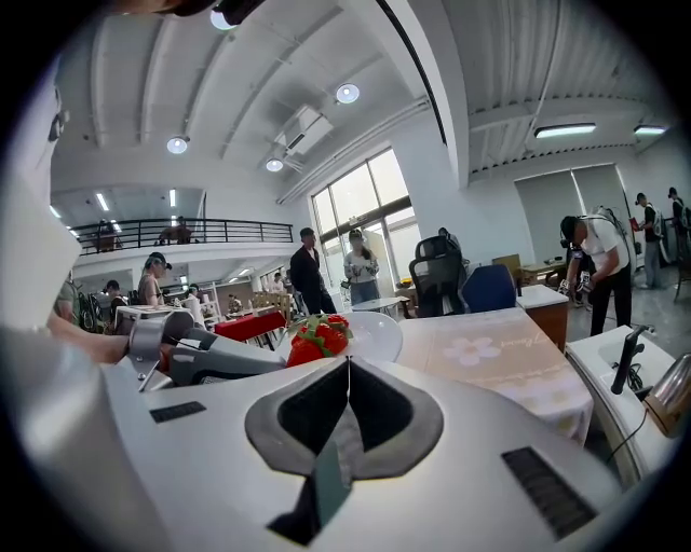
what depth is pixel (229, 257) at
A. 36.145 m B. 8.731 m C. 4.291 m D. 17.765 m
C
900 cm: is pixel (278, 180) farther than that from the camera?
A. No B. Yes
A
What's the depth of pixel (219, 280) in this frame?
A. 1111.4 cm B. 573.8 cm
B
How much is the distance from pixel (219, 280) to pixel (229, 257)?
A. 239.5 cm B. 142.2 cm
A
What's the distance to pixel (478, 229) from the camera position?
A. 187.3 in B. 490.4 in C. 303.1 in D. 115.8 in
D
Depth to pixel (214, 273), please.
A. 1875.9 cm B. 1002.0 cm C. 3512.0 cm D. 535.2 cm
D
